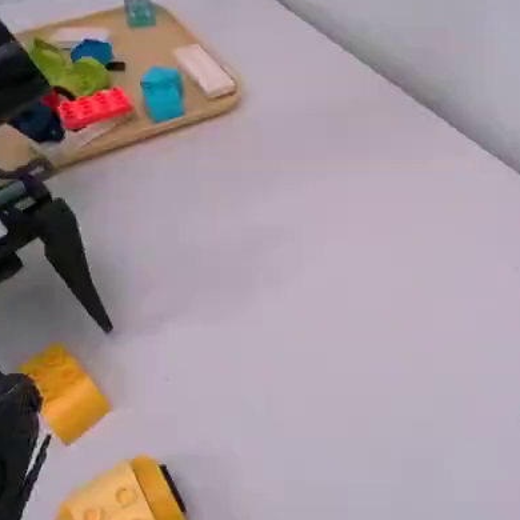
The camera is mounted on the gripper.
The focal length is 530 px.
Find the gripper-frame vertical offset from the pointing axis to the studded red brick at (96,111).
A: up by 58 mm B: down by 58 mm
B
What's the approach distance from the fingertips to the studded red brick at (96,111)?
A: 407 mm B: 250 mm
A
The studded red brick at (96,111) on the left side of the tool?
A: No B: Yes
B
